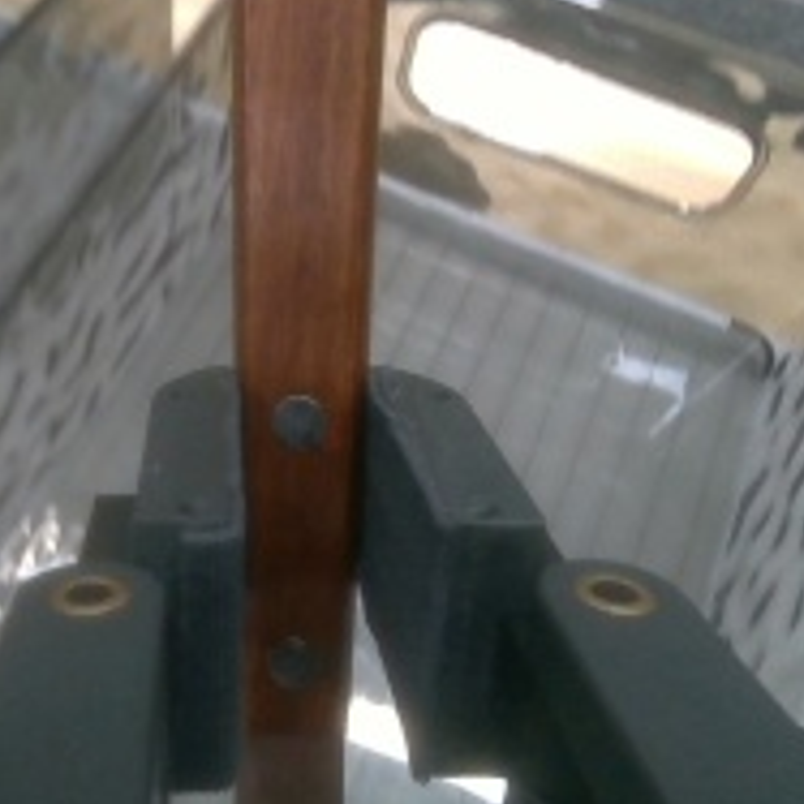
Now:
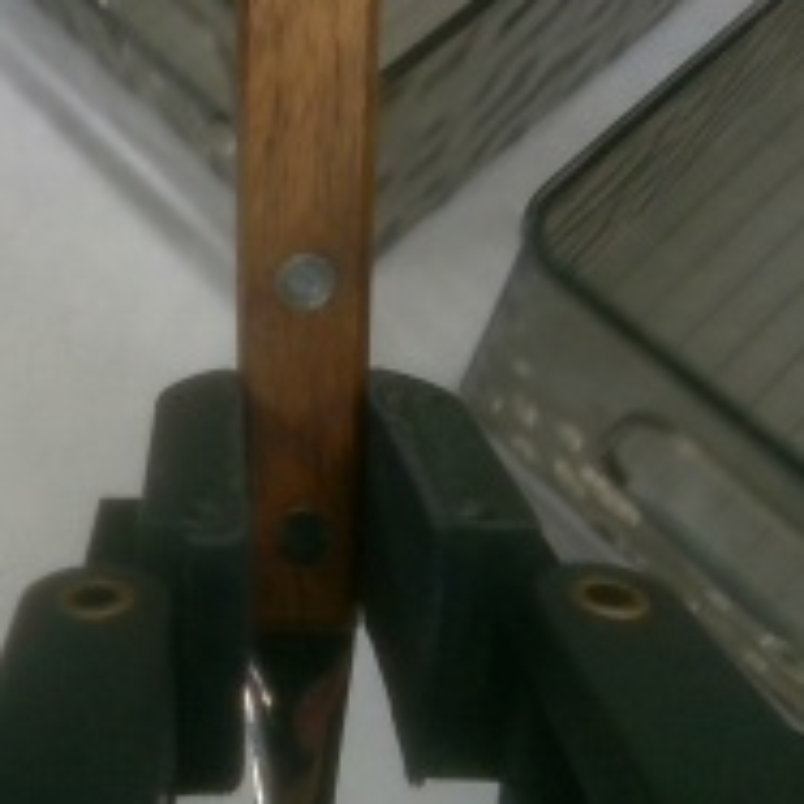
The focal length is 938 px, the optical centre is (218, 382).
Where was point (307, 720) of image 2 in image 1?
on the gripper
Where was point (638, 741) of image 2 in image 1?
on the gripper
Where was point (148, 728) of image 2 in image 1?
on the gripper
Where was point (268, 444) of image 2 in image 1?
on the gripper
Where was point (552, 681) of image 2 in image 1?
on the gripper
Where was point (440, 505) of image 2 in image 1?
on the gripper
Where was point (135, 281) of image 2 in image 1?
out of view
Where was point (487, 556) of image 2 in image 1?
on the gripper
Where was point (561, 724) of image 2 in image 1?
on the gripper
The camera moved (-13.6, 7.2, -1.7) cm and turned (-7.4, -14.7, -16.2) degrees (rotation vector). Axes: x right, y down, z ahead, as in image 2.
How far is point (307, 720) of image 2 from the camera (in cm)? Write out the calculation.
Same point in image 1: it moves with the camera, so can't triangulate
Depth by eye: about 8.9 cm
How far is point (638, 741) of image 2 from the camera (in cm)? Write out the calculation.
Same point in image 1: it moves with the camera, so can't triangulate
Depth by eye: about 5.3 cm
